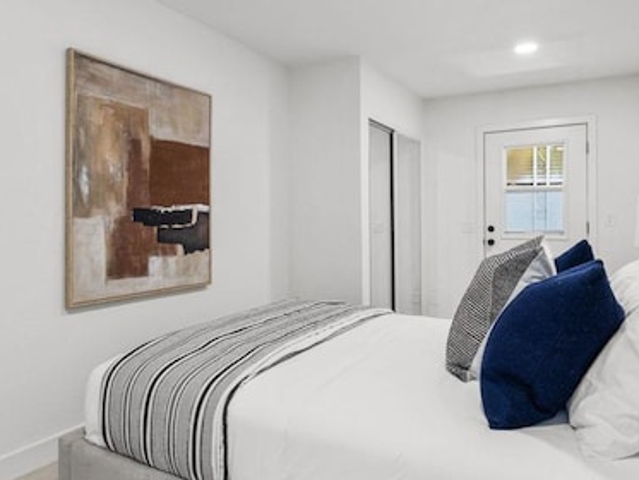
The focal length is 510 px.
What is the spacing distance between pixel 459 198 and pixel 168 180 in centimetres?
328

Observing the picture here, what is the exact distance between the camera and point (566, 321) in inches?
51.3

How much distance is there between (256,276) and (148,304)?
1051 millimetres

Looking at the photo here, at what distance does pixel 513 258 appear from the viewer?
5.93 ft

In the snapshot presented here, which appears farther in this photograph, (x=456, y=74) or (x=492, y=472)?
(x=456, y=74)

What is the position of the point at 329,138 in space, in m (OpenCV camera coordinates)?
(0.08, -0.81, 4.06)

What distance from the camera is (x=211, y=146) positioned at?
3386 mm

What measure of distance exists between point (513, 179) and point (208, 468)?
14.5 ft

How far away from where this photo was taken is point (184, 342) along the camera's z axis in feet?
6.52

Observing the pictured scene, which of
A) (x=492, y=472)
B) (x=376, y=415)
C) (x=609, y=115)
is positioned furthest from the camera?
(x=609, y=115)

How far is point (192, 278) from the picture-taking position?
3188mm

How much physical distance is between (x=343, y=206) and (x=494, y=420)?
2766mm

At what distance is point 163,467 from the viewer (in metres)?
1.61

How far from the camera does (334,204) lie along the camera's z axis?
159 inches

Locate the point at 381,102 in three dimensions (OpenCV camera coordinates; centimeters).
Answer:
(52, -118, 439)

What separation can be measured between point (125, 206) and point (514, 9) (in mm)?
2568

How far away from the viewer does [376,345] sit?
2.17m

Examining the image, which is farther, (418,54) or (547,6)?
(418,54)

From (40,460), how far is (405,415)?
1.86 meters

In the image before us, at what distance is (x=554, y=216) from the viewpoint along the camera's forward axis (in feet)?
16.3

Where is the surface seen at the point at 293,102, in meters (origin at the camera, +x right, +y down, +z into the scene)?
(-0.22, -1.15, 4.24)

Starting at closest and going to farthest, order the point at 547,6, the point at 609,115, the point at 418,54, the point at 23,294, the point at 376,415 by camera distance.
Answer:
the point at 376,415, the point at 23,294, the point at 547,6, the point at 418,54, the point at 609,115

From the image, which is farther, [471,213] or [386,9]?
[471,213]
